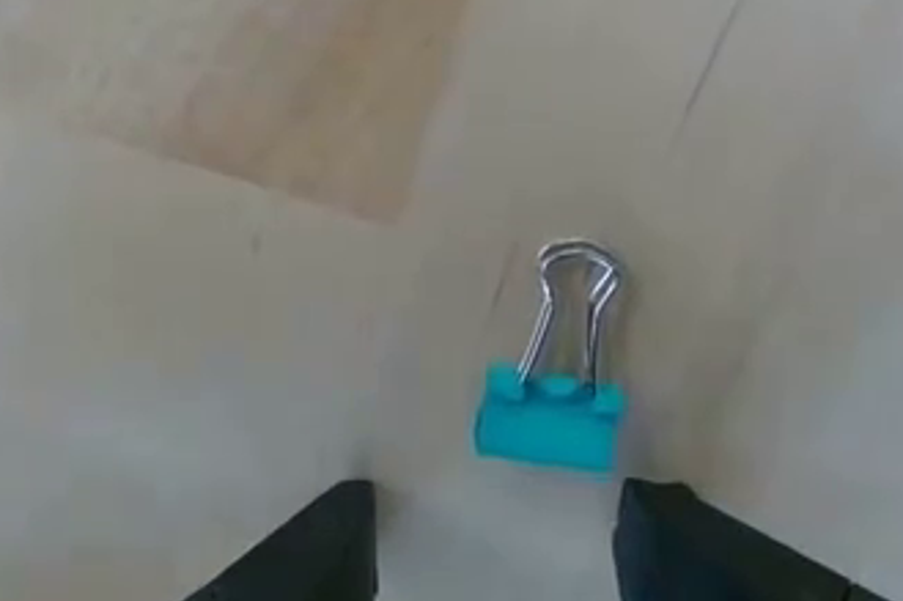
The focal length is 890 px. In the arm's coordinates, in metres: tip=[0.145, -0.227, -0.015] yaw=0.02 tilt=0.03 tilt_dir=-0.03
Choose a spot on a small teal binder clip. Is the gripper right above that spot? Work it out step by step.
Small teal binder clip: pixel (550, 393)
Going straight down, the gripper lands at: (508, 519)
Offset right in the image ≈ 0.003 m
Offset up in the image ≈ 0.019 m
Image right, in the arm's axes = (cos(yaw), sin(yaw)) = (cos(0.02), sin(0.02)) = (1.000, 0.020)
Image up, in the arm's axes = (-sin(yaw), cos(yaw)) = (-0.020, 1.000)
Move = offset right * image right + offset up * image up = 0.003 * (1.000, 0.020) + 0.019 * (-0.020, 1.000) = (0.003, 0.019) m
Goal = tip + move = (0.145, -0.227) + (0.003, 0.019) = (0.148, -0.208) m
Length of the move = sqrt(0.003^2 + 0.019^2) = 0.019 m
Lined up (within 0.02 m)? 0.019 < 0.02, so yes
